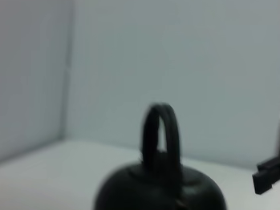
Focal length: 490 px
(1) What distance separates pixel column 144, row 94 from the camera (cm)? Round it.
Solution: Pixel column 144, row 94 sits about 92 cm away.
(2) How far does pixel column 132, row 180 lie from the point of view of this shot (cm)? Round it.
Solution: About 45 cm from the camera.
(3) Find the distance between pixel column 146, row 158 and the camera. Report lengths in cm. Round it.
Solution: Looks like 46 cm.
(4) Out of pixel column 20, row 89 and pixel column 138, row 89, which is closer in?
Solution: Pixel column 20, row 89, by the look of it.
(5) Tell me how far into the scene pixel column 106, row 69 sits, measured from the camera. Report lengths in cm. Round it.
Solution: About 93 cm from the camera.
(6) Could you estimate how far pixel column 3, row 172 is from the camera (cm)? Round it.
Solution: Somewhere near 72 cm.
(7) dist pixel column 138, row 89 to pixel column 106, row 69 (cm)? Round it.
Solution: Somewhere around 7 cm.
